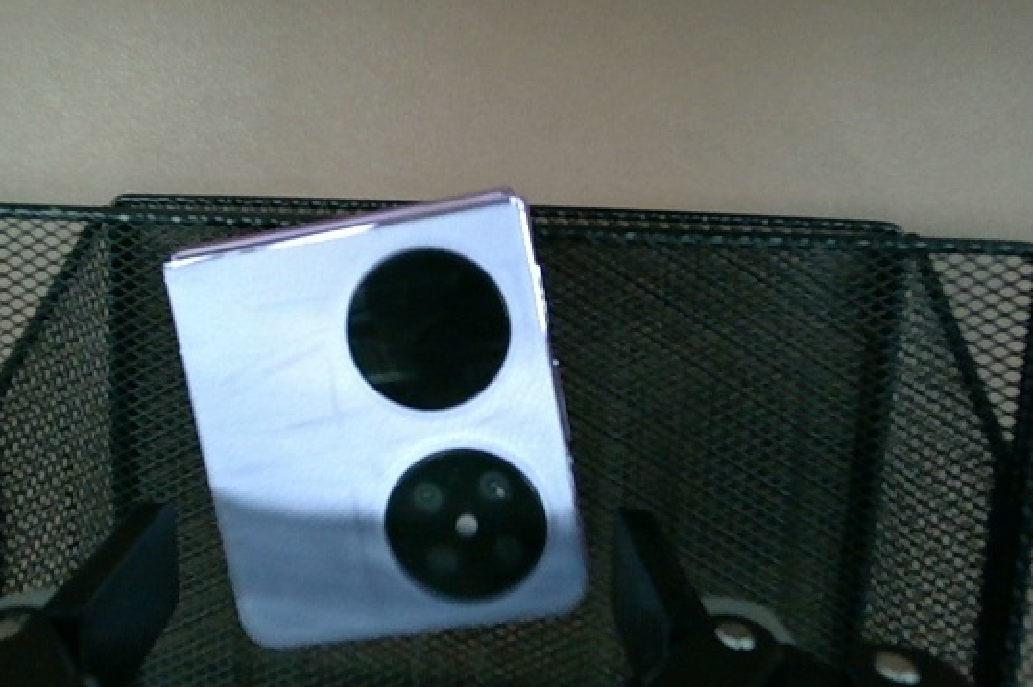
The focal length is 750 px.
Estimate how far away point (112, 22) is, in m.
0.233
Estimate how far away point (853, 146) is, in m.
0.223
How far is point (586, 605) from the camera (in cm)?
24.0
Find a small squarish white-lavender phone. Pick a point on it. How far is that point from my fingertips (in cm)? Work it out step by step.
Where the fingertips would meet: pixel (401, 526), depth ≈ 16.4 cm
Small squarish white-lavender phone: pixel (371, 369), depth ≈ 14.4 cm
Ahead = object depth − fingertip depth = 14.4 − 16.4 = -2.0 cm
Right of the fingertips ≈ -0.4 cm
Down from the fingertips ≈ -3.8 cm
Distance = √(ahead² + right² + down²) = √((-2.0)² + (-0.4)² + (-3.8)²) = 4.3 cm
